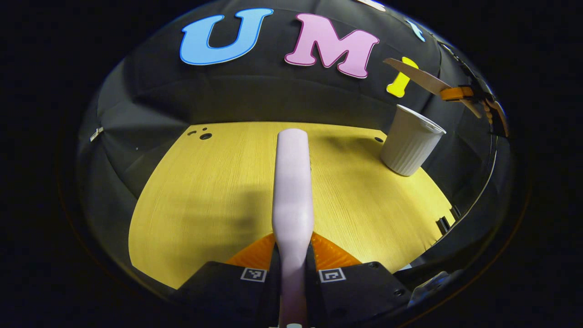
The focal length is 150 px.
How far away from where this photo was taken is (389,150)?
43.1cm

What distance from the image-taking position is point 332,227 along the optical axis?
0.900 ft

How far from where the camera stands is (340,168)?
42.1 centimetres

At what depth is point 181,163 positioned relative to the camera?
14.62 inches

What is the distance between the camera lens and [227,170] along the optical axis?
37.1 centimetres

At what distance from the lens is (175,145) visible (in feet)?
1.44

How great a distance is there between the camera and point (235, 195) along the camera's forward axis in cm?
31.6

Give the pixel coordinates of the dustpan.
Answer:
(421, 78)

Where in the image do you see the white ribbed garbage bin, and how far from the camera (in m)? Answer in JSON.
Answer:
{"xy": [410, 143], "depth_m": 0.340}

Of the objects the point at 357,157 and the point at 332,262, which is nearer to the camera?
the point at 332,262

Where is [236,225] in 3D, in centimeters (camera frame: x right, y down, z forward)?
(-11.1, 13.3, 25.9)

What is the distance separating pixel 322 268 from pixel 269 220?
0.715 ft

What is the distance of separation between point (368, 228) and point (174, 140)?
76.3cm

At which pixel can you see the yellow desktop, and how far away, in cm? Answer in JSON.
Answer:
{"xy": [205, 200], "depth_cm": 29.1}

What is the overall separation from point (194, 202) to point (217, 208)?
0.07 metres

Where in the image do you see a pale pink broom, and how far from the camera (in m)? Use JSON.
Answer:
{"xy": [293, 182], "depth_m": 0.121}

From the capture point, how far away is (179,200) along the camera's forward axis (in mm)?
276

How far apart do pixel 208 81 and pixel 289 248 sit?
23.71 inches

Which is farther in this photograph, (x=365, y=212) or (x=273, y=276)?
(x=365, y=212)

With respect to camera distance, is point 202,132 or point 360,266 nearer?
point 360,266

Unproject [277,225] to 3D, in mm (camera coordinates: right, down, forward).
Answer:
(-10, 51, 105)
